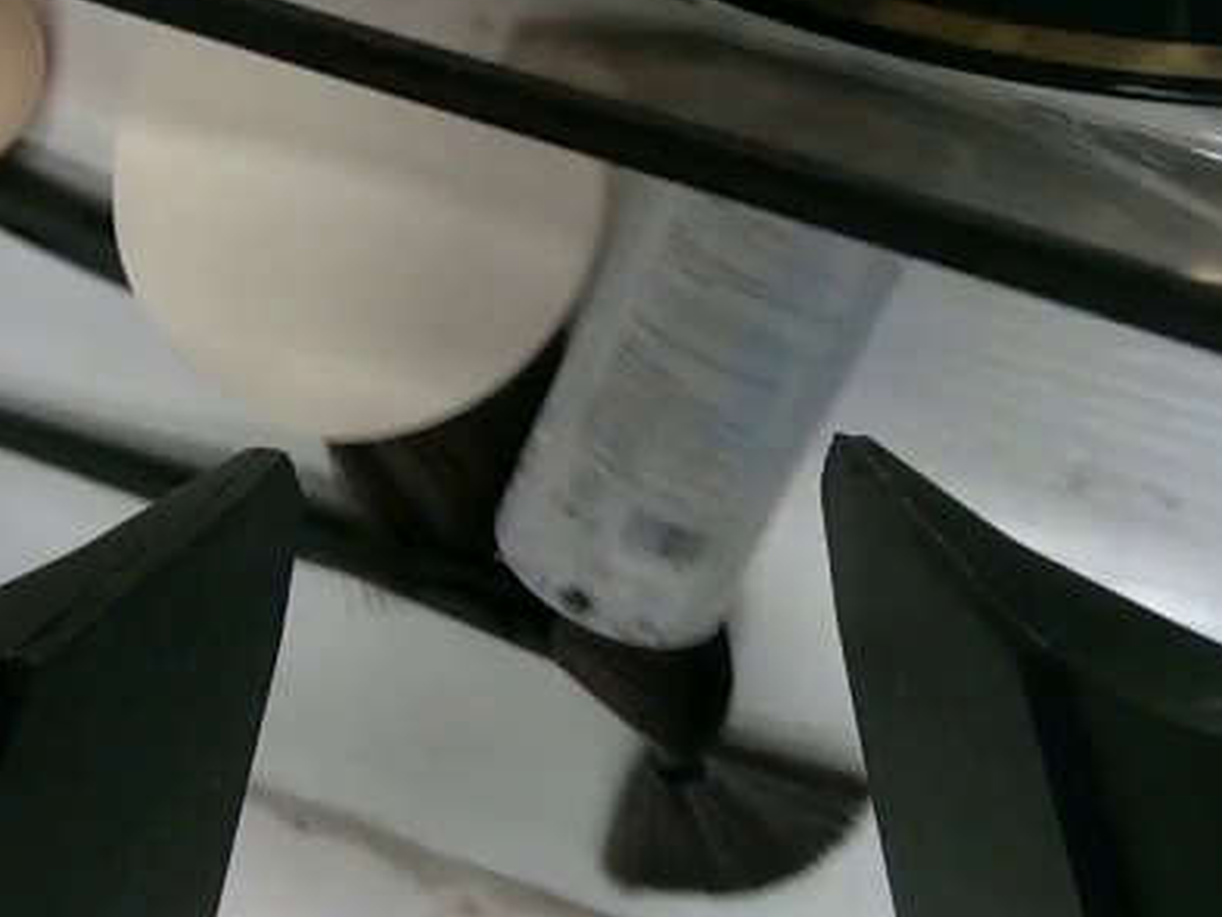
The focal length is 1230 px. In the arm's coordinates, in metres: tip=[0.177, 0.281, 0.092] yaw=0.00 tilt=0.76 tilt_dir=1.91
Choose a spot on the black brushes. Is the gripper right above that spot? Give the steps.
Black brushes: pixel (704, 812)
Where the gripper would land: (647, 391)
Gap right in the picture: about 0.002 m
Gap up in the picture: about -0.089 m
Picture right, in the arm's axes = (cos(yaw), sin(yaw)) = (cos(0.00), sin(0.00)) = (1.000, 0.000)
Picture up, in the arm's axes = (-sin(yaw), cos(yaw)) = (0.000, 1.000)
Move = gap right * picture right + gap up * picture up = 0.002 * (1.000, 0.000) + (-0.089) * (0.000, 1.000) = (0.002, -0.089) m
Goal = tip + move = (0.177, 0.281) + (0.002, -0.089) = (0.179, 0.192) m
Distance to move = sqrt(0.002^2 + (-0.089)^2) = 0.089 m
Lined up (within 0.02 m)? 0.089 >= 0.02, so no
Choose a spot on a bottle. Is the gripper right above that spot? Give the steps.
Bottle: pixel (694, 387)
Where the gripper would land: (647, 391)
Gap right in the picture: about 0.008 m
Gap up in the picture: about 0.001 m
Picture right, in the arm's axes = (cos(yaw), sin(yaw)) = (cos(0.00), sin(0.00)) = (1.000, 0.000)
Picture up, in the arm's axes = (-sin(yaw), cos(yaw)) = (0.000, 1.000)
Move = gap right * picture right + gap up * picture up = 0.008 * (1.000, 0.000) + 0.001 * (0.000, 1.000) = (0.008, 0.001) m
Goal = tip + move = (0.177, 0.281) + (0.008, 0.001) = (0.185, 0.282) m
Distance to move = sqrt(0.008^2 + 0.001^2) = 0.008 m
Lined up (within 0.02 m)? 0.008 < 0.02, so yes
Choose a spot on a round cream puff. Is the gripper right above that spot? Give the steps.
Round cream puff: pixel (331, 253)
Where the gripper would land: (647, 391)
Gap right in the picture: about -0.058 m
Gap up in the picture: about 0.018 m
Picture right, in the arm's axes = (cos(yaw), sin(yaw)) = (cos(0.00), sin(0.00)) = (1.000, 0.000)
Picture up, in the arm's axes = (-sin(yaw), cos(yaw)) = (0.000, 1.000)
Move = gap right * picture right + gap up * picture up = -0.058 * (1.000, 0.000) + 0.018 * (0.000, 1.000) = (-0.058, 0.018) m
Goal = tip + move = (0.177, 0.281) + (-0.058, 0.018) = (0.119, 0.299) m
Distance to move = sqrt((-0.058)^2 + 0.018^2) = 0.061 m
Lined up (within 0.02 m)? 0.061 >= 0.02, so no
